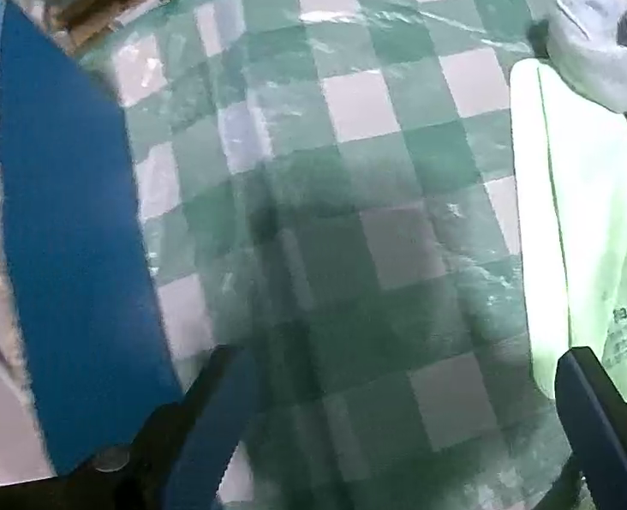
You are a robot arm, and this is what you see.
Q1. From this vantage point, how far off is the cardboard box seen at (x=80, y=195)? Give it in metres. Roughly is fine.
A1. 0.20 m

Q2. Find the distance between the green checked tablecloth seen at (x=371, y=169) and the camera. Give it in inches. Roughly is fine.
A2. 9 in

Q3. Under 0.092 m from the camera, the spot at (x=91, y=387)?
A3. Nope

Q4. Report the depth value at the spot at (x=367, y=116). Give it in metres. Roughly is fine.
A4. 0.24 m

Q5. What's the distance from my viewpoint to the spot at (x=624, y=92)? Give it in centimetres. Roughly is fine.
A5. 20 cm

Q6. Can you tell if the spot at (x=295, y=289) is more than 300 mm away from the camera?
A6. Nope

